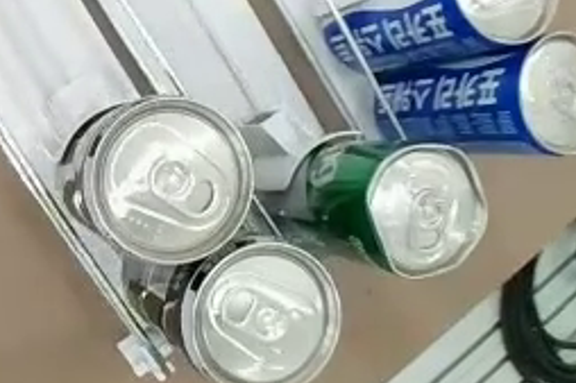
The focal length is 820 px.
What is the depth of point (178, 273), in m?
0.28
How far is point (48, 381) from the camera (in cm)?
38.6
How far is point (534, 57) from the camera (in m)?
0.32
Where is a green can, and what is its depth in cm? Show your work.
Location: (400, 207)
Endpoints: (380, 266), (389, 144)
Apparent size = sqrt((389 - 380)^2 + (266 - 144)^2) = 122 px
Actual size ≈ 4.4 cm
Distance = focal length * actual size / apparent size = 820 * 4.4 / 122 = 29.6 cm
